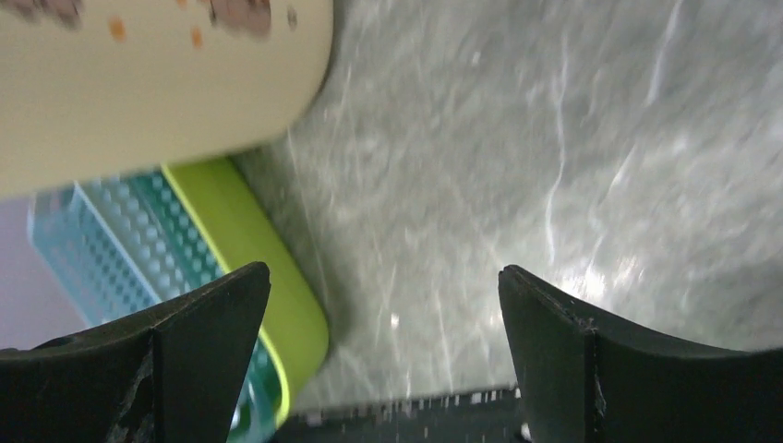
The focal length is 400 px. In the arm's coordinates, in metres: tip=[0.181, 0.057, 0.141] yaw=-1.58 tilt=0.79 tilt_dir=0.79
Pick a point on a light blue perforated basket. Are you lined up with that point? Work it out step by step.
Light blue perforated basket: pixel (118, 242)
Where the gripper would land if lowered straight down: (516, 189)
Gap right in the picture ≈ -0.287 m
Gap up in the picture ≈ -0.064 m
Picture right, in the arm's axes = (cos(yaw), sin(yaw)) = (cos(-1.58), sin(-1.58)) = (-0.009, -1.000)
Picture up, in the arm's axes = (-sin(yaw), cos(yaw)) = (1.000, -0.009)
Move = gap right × picture right + gap up × picture up = -0.287 × (-0.009, -1.000) + (-0.064) × (1.000, -0.009) = (-0.061, 0.288) m
New position = tip + move = (0.181, 0.057) + (-0.061, 0.288) = (0.120, 0.345) m
Distance to move = √((-0.061)² + 0.288²) = 0.294 m
Lined up (within 0.02 m)? 0.294 ≥ 0.02, so no
